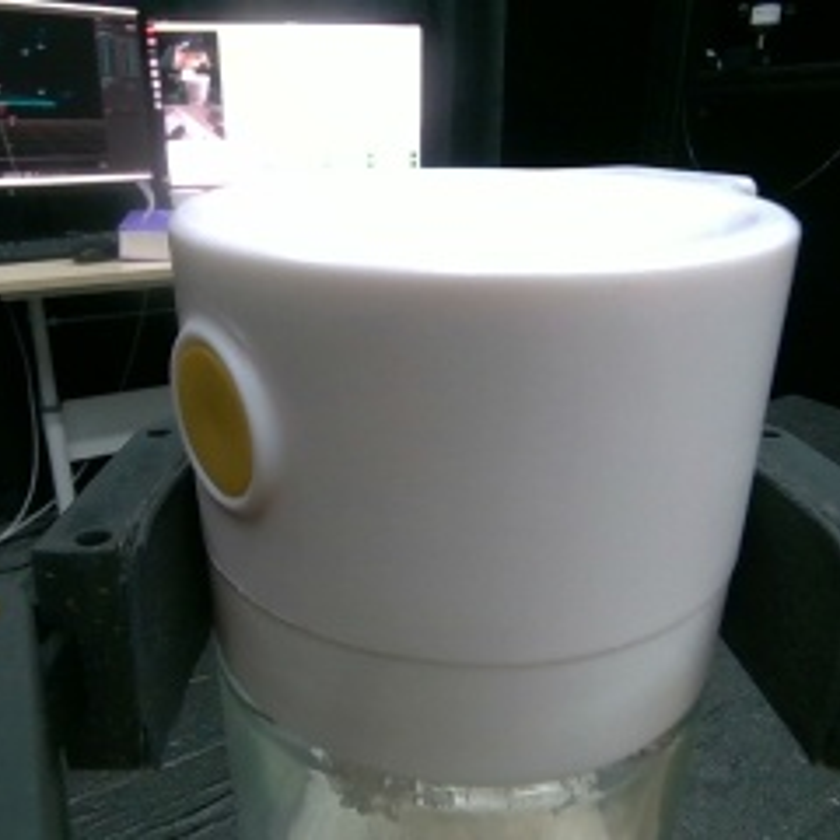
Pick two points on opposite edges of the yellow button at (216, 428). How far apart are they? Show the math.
Actual size ≈ 1.2 cm
Endpoints: (195, 340), (233, 493)
Size in the image = sqrt((233 - 195)^2 + (493 - 340)^2) = 158 px
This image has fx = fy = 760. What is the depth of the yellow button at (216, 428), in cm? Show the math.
Distance = focal length * actual size / size in the image = 760 * 1.2 / 158 = 5.8 cm
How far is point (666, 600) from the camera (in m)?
0.06
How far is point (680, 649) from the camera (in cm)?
6.5
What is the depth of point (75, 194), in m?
1.64
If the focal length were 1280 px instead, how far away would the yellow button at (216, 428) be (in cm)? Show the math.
Distance = focal length * actual size / size in the image = 1280 * 1.2 / 158 = 9.7 cm
